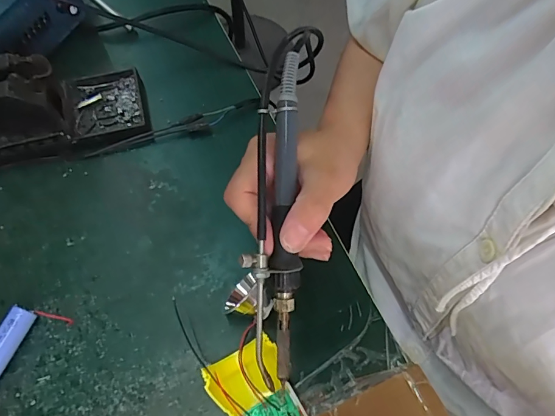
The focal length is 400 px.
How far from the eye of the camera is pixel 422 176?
254 mm

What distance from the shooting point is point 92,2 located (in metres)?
0.375

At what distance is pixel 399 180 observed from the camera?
0.902ft

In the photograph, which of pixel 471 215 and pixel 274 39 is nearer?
pixel 471 215

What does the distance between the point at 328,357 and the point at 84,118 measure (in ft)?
0.980

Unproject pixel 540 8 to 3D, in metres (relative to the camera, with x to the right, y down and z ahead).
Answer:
(0.122, -0.093, 0.188)

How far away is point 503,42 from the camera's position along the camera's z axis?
0.672 feet

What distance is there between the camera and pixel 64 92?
0.366 meters

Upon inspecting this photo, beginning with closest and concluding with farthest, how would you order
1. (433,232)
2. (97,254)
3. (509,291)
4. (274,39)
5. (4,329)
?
1. (509,291)
2. (433,232)
3. (4,329)
4. (97,254)
5. (274,39)

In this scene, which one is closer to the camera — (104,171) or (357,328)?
(357,328)

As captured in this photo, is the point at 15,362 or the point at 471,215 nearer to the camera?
the point at 471,215

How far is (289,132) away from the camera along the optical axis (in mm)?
253

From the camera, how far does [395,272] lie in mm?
325

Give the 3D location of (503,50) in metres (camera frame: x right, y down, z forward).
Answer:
(0.115, -0.080, 0.206)

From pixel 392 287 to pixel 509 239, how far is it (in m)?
0.176

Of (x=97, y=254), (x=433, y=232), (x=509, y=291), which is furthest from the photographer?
(x=97, y=254)

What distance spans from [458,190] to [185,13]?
33.9 centimetres

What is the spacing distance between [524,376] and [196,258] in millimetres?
238

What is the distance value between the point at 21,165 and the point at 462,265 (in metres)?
0.357

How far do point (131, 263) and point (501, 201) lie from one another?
267 millimetres

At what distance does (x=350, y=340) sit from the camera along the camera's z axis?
1.000 ft

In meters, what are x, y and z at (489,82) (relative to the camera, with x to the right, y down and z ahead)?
(0.112, -0.067, 0.214)

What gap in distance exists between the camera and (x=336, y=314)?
1.032 feet
